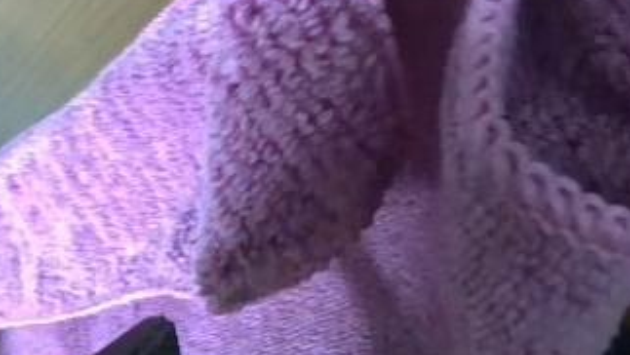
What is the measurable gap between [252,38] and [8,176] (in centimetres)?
12.3

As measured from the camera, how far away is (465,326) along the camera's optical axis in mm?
79

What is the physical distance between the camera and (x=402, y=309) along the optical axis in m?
0.114

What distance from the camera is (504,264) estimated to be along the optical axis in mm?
71

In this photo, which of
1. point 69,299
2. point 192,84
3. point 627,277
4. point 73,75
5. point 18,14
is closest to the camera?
point 627,277

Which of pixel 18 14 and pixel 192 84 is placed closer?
pixel 192 84

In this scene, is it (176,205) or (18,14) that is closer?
(176,205)

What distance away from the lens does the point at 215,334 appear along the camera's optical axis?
14.9cm

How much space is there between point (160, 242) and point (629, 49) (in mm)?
118

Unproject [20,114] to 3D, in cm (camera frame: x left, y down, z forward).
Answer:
(11.0, -2.4, 24.6)

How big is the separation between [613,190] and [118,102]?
4.81 inches

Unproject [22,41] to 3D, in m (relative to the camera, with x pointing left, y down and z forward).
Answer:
(0.111, -0.052, 0.248)

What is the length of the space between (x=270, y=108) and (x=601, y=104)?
4.6 centimetres

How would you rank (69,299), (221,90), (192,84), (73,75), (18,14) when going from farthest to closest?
(18,14), (73,75), (69,299), (192,84), (221,90)

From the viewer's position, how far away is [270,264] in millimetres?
100

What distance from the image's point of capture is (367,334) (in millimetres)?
119

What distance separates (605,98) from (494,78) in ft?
0.085

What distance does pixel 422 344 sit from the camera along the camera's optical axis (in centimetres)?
11.1

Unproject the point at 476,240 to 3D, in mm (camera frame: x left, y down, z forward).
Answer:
(-19, 7, 72)

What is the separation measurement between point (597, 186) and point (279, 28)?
0.049 m

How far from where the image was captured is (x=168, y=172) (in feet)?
0.518

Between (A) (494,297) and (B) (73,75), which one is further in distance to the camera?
(B) (73,75)

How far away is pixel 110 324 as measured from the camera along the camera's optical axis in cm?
18.2
